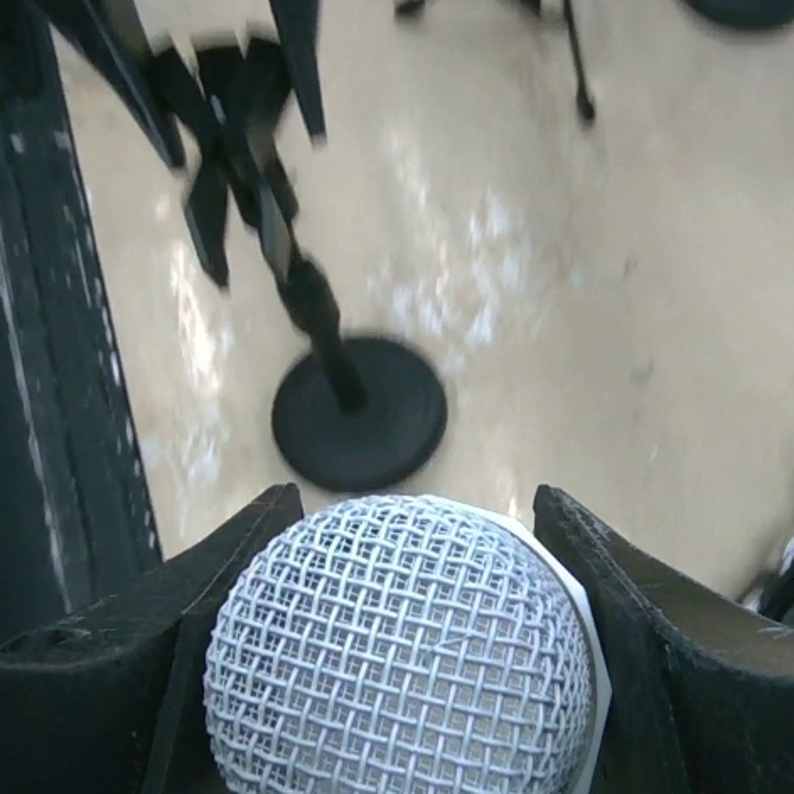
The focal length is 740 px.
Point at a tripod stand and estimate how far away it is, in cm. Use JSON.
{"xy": [584, 110], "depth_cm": 50.1}
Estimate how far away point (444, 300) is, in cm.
49.1
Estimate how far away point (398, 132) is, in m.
0.506
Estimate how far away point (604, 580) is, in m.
0.096
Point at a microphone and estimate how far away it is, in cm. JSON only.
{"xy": [410, 686], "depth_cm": 8.0}
